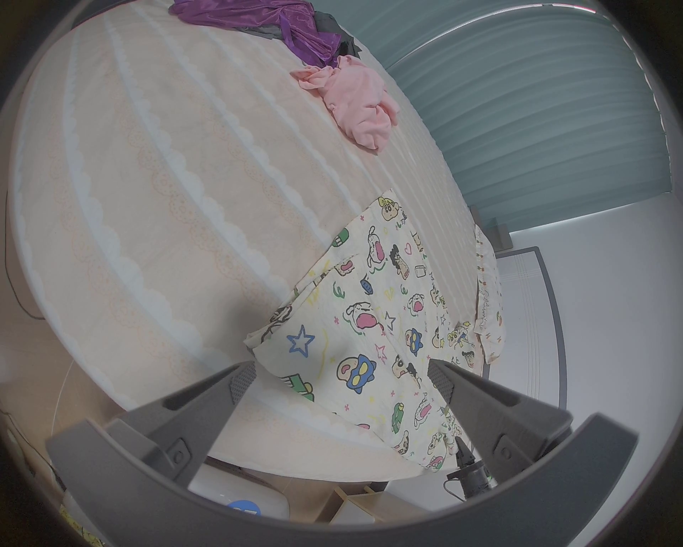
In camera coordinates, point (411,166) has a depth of 43.8 centimetres.
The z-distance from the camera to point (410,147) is 48.6 centimetres.
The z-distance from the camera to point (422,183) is 46.9 centimetres.
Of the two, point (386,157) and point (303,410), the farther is point (386,157).
